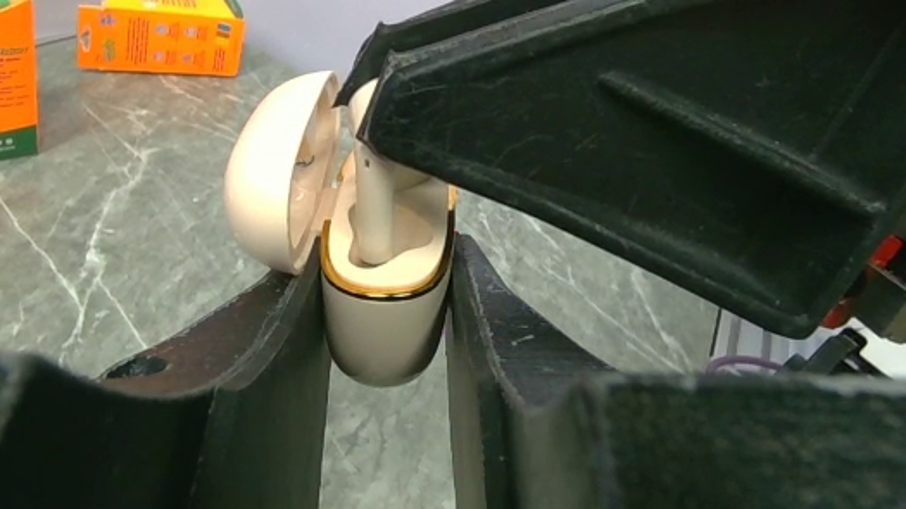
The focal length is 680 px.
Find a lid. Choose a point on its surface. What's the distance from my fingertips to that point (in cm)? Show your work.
Where the fingertips would meet: at (395, 247), depth ≈ 14.9 cm
Lid: at (283, 152), depth ≈ 10.8 cm
Forward = object depth - fingertip depth = 10.8 - 14.9 = -4.1 cm
Right of the fingertips ≈ -1.6 cm
Down from the fingertips ≈ -2.0 cm
Straight-line distance = sqrt(forward^2 + right^2 + down^2) = sqrt((-4.1)^2 + (-1.6)^2 + (-2.0)^2) = 4.8 cm
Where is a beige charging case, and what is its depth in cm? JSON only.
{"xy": [283, 195], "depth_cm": 10.5}
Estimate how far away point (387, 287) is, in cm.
11.0
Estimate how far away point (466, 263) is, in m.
0.120
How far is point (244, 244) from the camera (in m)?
0.111
